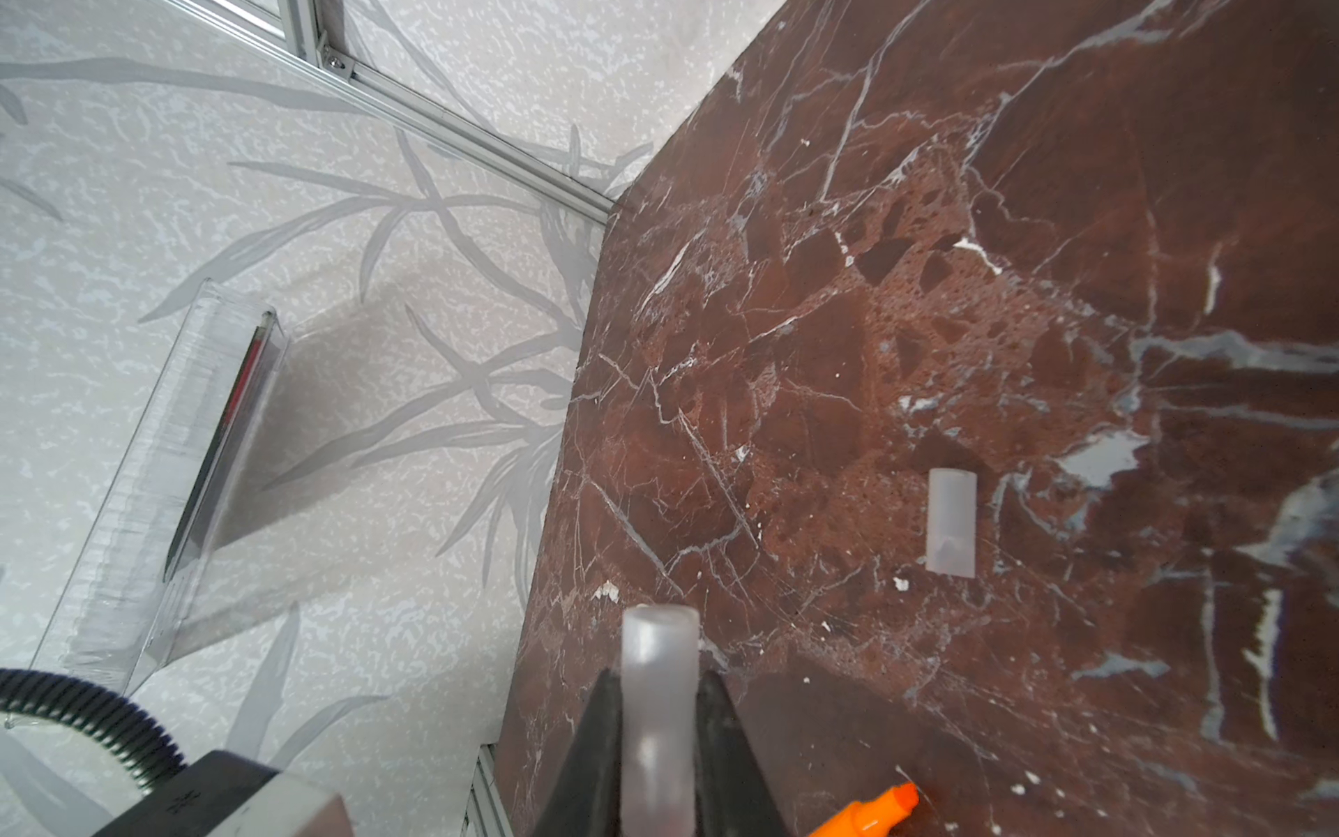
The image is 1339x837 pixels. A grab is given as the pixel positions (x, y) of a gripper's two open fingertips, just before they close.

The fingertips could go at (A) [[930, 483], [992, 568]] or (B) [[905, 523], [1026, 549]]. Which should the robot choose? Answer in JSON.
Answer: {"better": "B", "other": "slips"}

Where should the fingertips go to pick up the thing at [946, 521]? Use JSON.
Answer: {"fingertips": [[912, 517], [1014, 529]]}

